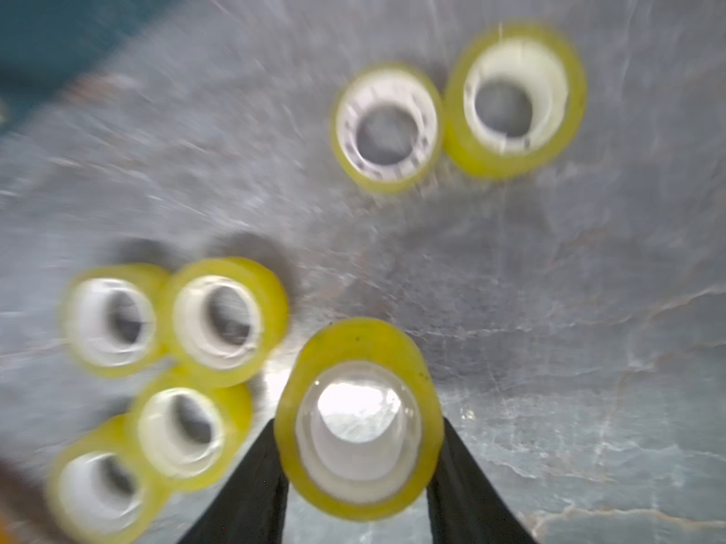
How far back from the lens is the point at (596, 335) (centimetres)?
13.8 centimetres
The point at (523, 364) and the point at (461, 468): which of them is farther from the lens?
the point at (523, 364)
Camera-to-point at (22, 66) range (centimetres)?
13.4 centimetres
What's the spatial distance between the point at (523, 364) and the point at (461, 468) (centimetres)?
8.3 centimetres
what depth is the point at (216, 379) at
Answer in centimetres.
13.0 centimetres
Is the point at (181, 449) at less than 20 centimetres from the camera?
yes
